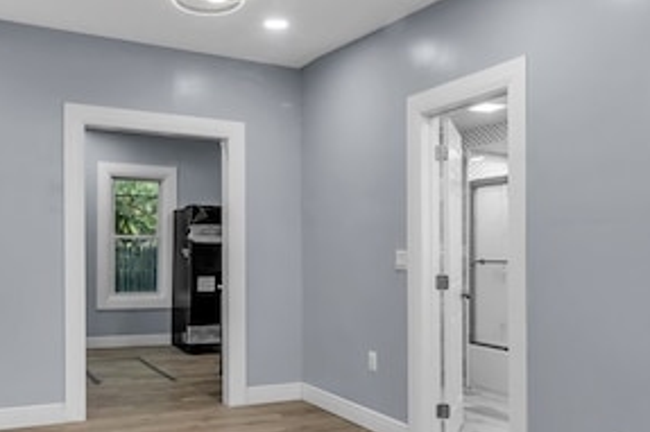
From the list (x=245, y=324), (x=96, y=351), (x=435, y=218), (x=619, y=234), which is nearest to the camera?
(x=619, y=234)

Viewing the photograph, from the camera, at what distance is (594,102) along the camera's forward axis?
9.99 feet

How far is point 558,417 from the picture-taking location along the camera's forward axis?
310 cm

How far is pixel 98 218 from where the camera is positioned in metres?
8.18

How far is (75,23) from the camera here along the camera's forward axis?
14.9 feet

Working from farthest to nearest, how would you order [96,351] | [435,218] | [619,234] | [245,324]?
[96,351]
[245,324]
[435,218]
[619,234]

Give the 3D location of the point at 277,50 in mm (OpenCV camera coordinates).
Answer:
(-345, -1156, 5071)

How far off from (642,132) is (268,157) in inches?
118

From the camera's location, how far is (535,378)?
10.6 feet

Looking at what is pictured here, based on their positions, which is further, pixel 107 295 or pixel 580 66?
pixel 107 295

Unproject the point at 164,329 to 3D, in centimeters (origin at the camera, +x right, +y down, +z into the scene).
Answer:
(-201, 143, 851)

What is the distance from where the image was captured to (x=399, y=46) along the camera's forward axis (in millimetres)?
4388

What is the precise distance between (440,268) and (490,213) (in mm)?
1920

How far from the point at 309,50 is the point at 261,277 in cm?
168

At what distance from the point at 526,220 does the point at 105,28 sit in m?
2.98

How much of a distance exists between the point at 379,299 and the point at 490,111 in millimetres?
1857

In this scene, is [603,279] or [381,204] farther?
[381,204]

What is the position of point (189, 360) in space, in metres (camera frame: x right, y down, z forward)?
(-1.45, 1.56, 7.24)

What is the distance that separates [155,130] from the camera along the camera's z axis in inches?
194

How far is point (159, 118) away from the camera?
493cm

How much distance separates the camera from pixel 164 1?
4136 millimetres

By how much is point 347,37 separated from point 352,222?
1.23m

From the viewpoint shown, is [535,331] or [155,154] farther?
[155,154]
